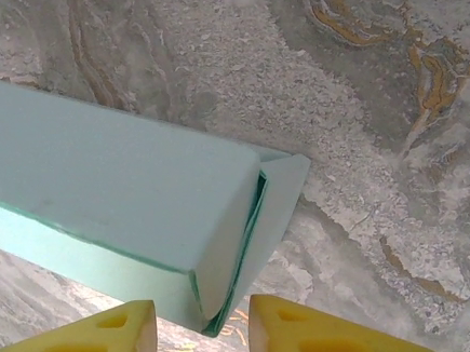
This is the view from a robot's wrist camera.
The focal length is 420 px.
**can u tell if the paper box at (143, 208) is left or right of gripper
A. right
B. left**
B.

